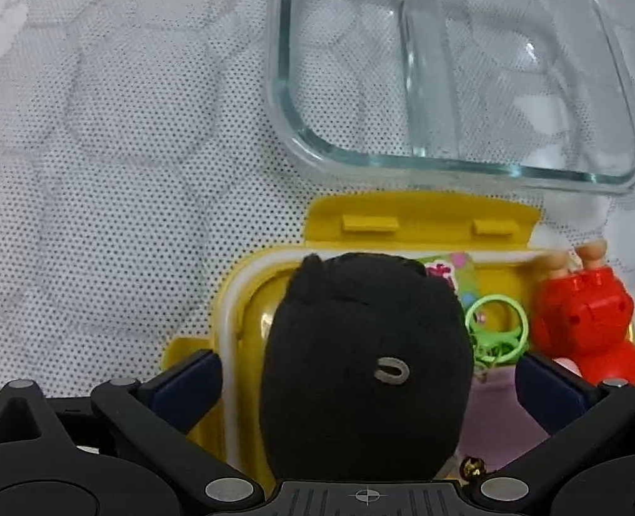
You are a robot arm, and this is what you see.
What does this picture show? A robot gripper is positioned over a yellow container holding a black plush-looking item and other small colorful objects, with a clear glass container behind it on a white dotted surface.
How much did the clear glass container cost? The photo doesn't show its price, so I can't tell.
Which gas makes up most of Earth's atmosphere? Nitrogen makes up most of Earth's atmosphere.
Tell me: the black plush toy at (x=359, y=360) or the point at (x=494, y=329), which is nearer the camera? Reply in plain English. Of the black plush toy at (x=359, y=360) and the point at (x=494, y=329), the lower depth value goes to the black plush toy.
